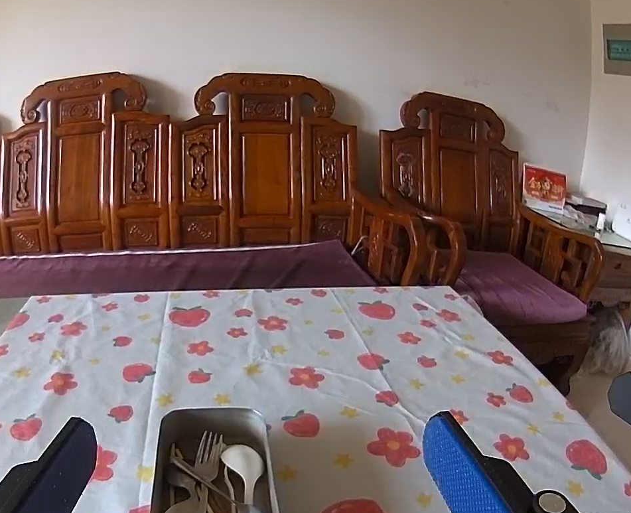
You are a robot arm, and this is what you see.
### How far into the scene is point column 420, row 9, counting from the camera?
Around 148 cm.

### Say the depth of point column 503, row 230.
I'd say 173 cm.

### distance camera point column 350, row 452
Maybe 47 cm.

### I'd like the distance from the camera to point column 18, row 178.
The camera is 126 cm from point column 18, row 178.

